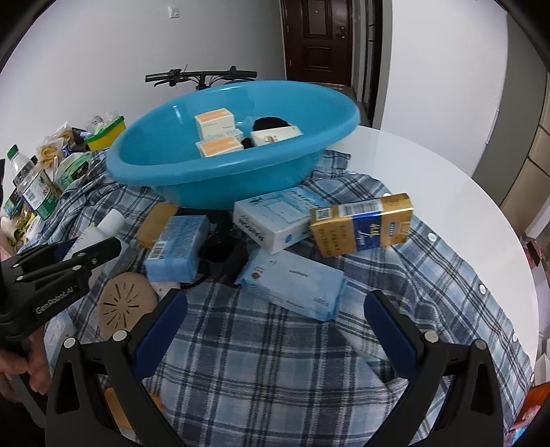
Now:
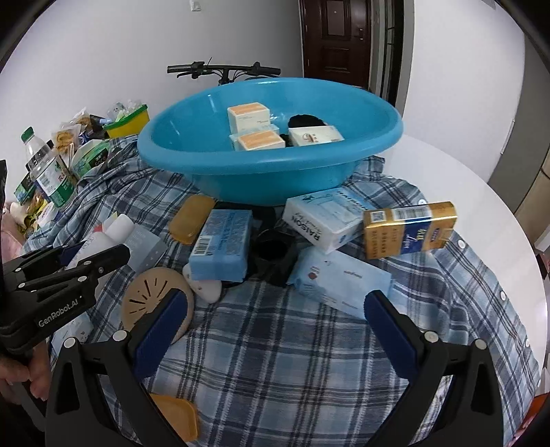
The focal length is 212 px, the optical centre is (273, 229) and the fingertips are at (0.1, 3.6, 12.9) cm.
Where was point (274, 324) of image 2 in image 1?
[225, 322]
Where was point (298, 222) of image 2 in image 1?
[244, 225]
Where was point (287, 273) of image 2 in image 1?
[236, 274]
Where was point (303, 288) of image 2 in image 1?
[249, 288]
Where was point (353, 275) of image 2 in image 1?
[299, 274]
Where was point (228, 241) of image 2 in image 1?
[179, 245]
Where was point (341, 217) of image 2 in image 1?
[287, 216]
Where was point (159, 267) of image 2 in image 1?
[129, 272]
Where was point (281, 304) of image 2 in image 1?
[232, 304]
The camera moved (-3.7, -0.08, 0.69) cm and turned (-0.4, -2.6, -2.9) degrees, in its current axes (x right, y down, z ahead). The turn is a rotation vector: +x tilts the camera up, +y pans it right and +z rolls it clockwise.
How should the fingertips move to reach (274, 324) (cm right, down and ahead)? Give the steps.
Same point in image 1: (225, 322)
Lens distortion: too large to triangulate
Depth: about 15.6 cm
Right of the camera: about 0.1 cm
Down from the camera: about 7.4 cm
From the fingertips = (right, down, depth) - fingertips = (0.1, 7.4, 15.6) - (0.1, 3.6, 12.9) = (0.0, 3.8, 2.7) cm
Would the fingertips close on that exact spot? no
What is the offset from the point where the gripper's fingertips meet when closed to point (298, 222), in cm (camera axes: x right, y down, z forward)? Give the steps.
Same point in image 1: (244, 225)
Lens distortion: small
Corrected for the turn = (244, 225) rotated by (0.4, 2.6, 2.9) degrees = (254, 222)
Shift in x = 254 - 298 = -44 px
Pixels from centre = 254 - 273 = -19 px
Depth = (focal length * move right - pixels from centre * move ahead) / shift = (212 * (-3.7) - (-19) * 0.69) / (-44) = (-784.4 - (-13.11)) / (-44) = -771.29 / (-44) = 17.5 cm
Right of the camera = (x - centre x) * depth / focal length = (298 - 273) * 17.5 / 212 = 2.1 cm
Down from the camera = (y - centre y) * depth / focal length = (222 - 229) * 17.5 / 212 = -0.6 cm
From the fingertips = (right, down, depth) - fingertips = (2.1, -0.6, 17.5) - (0.1, 3.6, 12.9) = (2.0, -4.2, 4.6) cm
Would the fingertips close on that exact spot? no
